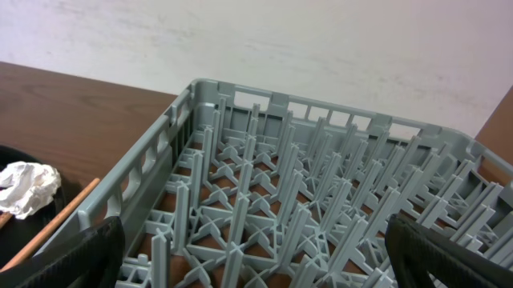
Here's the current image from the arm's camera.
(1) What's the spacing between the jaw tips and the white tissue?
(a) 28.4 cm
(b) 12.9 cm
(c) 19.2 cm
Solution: a
